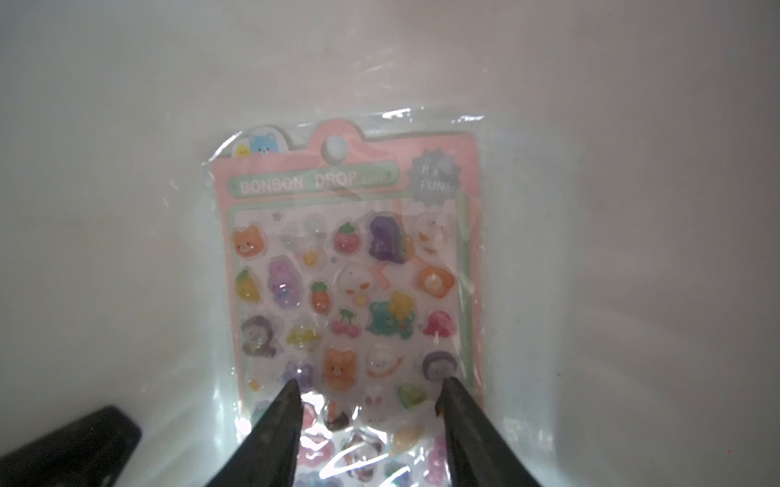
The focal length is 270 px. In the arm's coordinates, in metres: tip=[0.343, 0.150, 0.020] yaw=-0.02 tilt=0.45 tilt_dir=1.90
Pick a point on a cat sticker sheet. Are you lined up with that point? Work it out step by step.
Cat sticker sheet: pixel (353, 230)
Going straight down, the gripper lands at: (377, 389)
Offset right in the image: about -0.010 m
Offset up in the image: about 0.053 m
Image right, in the arm's axes = (cos(yaw), sin(yaw)) = (cos(-0.02), sin(-0.02)) = (1.000, -0.020)
Image up, in the arm's axes = (-sin(yaw), cos(yaw)) = (0.020, 1.000)
Move = offset right * image right + offset up * image up = -0.010 * (1.000, -0.020) + 0.053 * (0.020, 1.000) = (-0.009, 0.053) m
New position = tip + move = (0.343, 0.150) + (-0.009, 0.053) = (0.334, 0.203) m
Length of the move = sqrt((-0.009)^2 + 0.053^2) = 0.054 m
Lined up (within 0.02 m)? 0.054 >= 0.02, so no
